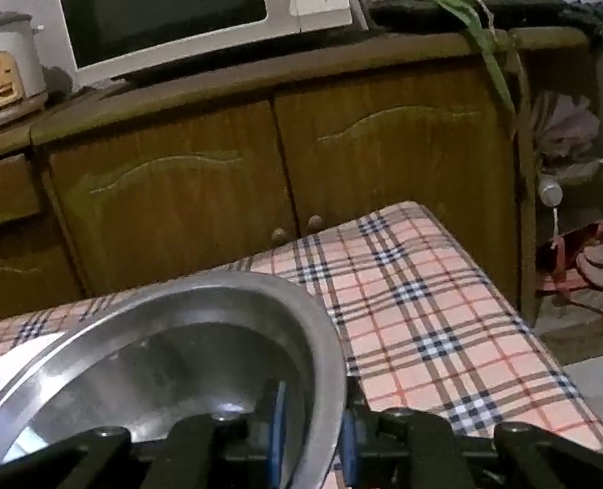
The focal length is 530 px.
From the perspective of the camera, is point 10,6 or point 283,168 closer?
point 283,168

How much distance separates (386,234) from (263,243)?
0.218 metres

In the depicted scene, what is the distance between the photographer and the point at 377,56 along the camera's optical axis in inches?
29.77

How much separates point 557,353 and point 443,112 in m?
0.604

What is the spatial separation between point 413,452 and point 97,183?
0.822 metres

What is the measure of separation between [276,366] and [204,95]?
0.661m

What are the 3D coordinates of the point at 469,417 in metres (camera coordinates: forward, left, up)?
(0.410, -0.138, -0.142)

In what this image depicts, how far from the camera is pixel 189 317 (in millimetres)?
199

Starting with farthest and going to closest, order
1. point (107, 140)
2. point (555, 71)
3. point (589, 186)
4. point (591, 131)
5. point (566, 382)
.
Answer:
point (589, 186)
point (555, 71)
point (591, 131)
point (107, 140)
point (566, 382)

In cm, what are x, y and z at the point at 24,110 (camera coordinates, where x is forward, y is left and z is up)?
(95.8, 56.0, 27.6)

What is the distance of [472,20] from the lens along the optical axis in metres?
0.701

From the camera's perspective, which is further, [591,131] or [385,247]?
[591,131]

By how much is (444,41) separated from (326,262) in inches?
15.03

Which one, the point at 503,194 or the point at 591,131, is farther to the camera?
the point at 591,131

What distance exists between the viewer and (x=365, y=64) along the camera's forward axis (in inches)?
29.97

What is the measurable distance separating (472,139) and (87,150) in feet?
2.010

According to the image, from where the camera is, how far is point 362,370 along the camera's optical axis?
1.635 ft

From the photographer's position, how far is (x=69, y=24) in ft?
2.563

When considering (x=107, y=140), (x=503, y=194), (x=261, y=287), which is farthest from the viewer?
(x=503, y=194)

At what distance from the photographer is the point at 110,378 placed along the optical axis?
0.200m

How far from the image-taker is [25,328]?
27.33 inches

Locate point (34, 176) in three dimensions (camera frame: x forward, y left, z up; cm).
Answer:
(79.2, 43.5, 11.3)

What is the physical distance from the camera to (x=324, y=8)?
794mm
